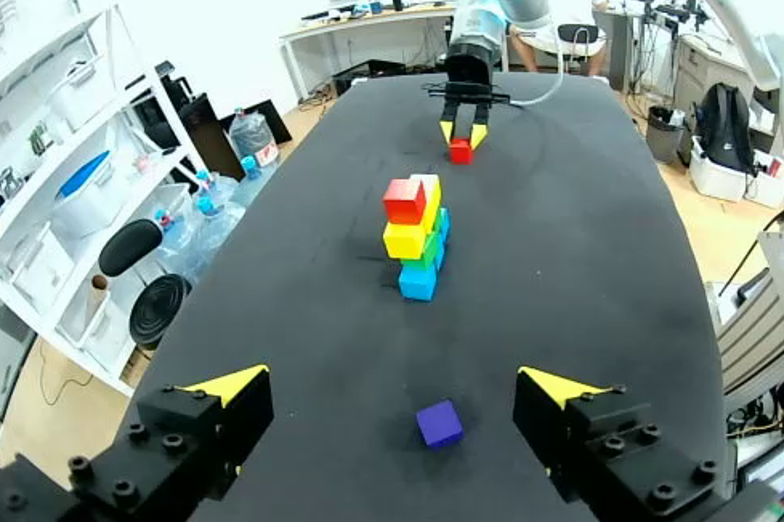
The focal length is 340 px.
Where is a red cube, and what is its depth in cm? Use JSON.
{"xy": [404, 200], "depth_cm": 29.1}
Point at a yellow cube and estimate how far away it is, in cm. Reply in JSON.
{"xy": [404, 240], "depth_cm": 30.3}
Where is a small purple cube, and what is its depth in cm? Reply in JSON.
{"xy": [436, 421], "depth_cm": 24.0}
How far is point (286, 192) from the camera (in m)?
0.552
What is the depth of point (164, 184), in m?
1.698
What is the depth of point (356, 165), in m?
0.563
